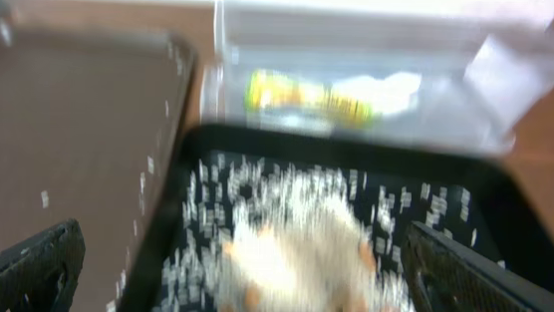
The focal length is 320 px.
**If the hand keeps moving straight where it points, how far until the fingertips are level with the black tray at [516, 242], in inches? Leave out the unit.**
4.3

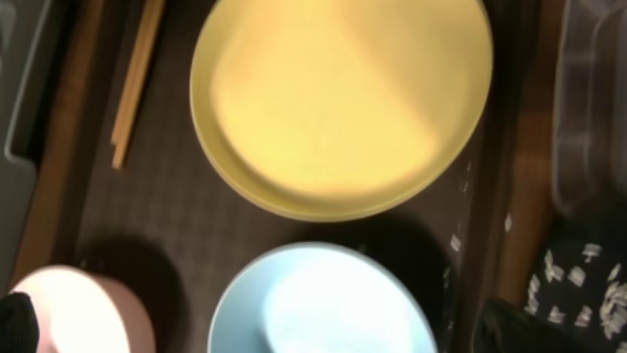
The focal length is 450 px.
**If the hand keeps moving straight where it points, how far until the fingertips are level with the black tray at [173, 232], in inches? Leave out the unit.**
7.9

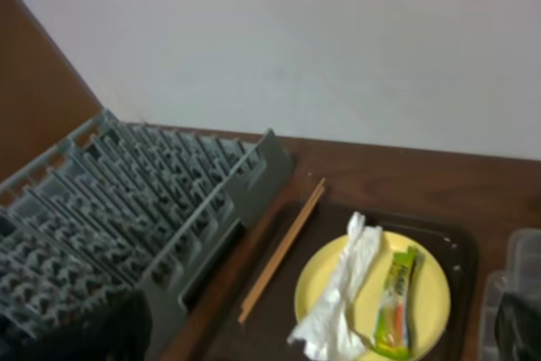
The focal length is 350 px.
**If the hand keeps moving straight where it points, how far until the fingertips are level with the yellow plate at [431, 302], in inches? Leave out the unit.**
9.8

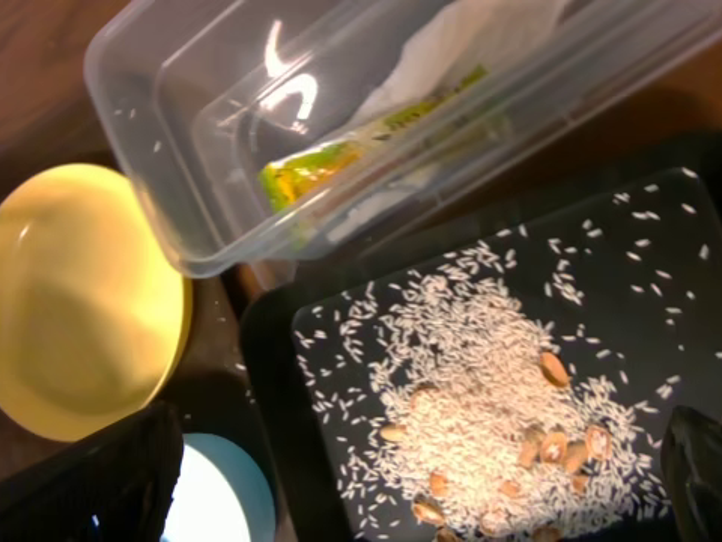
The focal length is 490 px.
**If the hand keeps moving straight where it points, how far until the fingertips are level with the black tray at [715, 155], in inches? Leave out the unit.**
6.2

